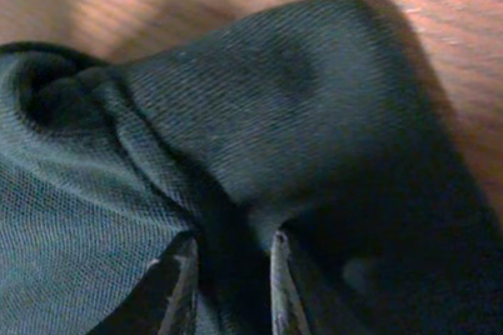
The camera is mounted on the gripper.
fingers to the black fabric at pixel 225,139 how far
about 2.9 cm
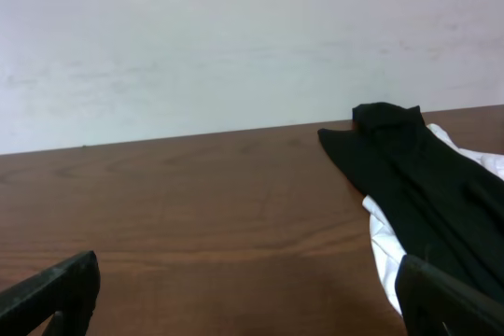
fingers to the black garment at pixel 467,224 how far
about 29.7 cm
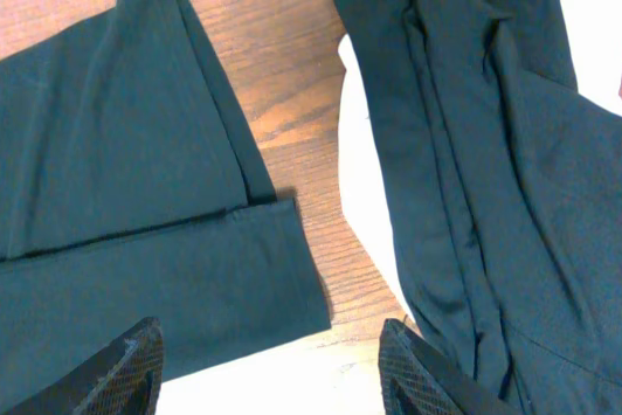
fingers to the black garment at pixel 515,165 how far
about 25.5 cm
